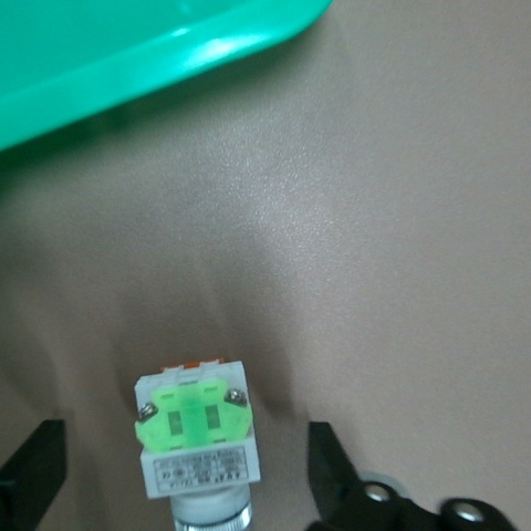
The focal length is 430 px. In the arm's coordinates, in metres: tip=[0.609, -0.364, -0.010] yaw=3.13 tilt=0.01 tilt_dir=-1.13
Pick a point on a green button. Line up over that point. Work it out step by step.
Green button: at (193, 437)
Going straight down, the gripper lands at: (187, 432)
Gap right in the image ≈ 0.005 m
Gap up in the image ≈ 0.014 m
Image right, in the arm's axes = (cos(yaw), sin(yaw)) = (cos(3.13), sin(3.13)) = (-1.000, 0.012)
Image up, in the arm's axes = (-sin(yaw), cos(yaw)) = (-0.012, -1.000)
Move = gap right · image right + gap up · image up = 0.005 · (-1.000, 0.012) + 0.014 · (-0.012, -1.000) = (-0.005, -0.014) m
Goal = tip + move = (0.609, -0.364) + (-0.005, -0.014) = (0.604, -0.378) m
Length of the move = √((-0.005)² + (-0.014)²) = 0.015 m
Already lined up (within 0.02 m)? 0.015 < 0.02, so yes
